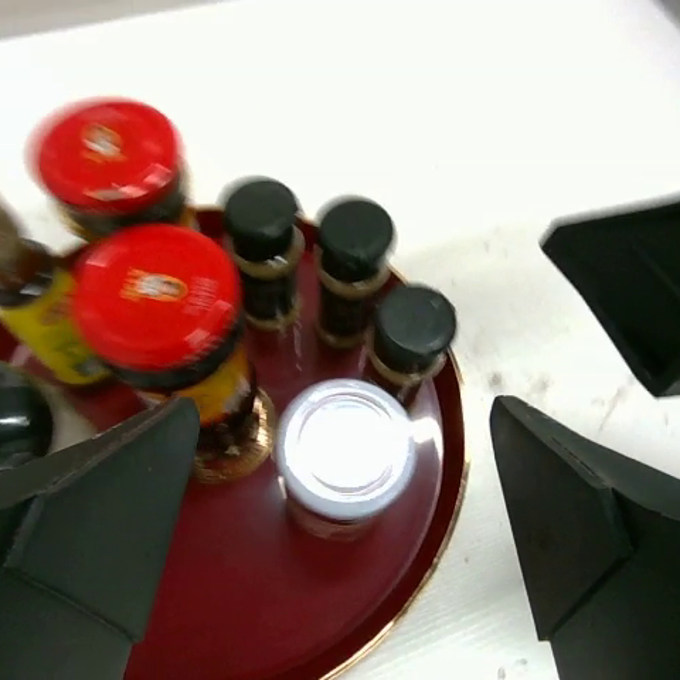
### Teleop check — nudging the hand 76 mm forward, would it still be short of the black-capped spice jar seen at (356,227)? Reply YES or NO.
YES

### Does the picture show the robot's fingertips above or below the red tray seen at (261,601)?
above

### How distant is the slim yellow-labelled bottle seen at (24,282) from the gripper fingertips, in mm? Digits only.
179

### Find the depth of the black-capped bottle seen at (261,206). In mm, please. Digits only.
279

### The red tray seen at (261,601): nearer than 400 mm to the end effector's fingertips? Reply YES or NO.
YES

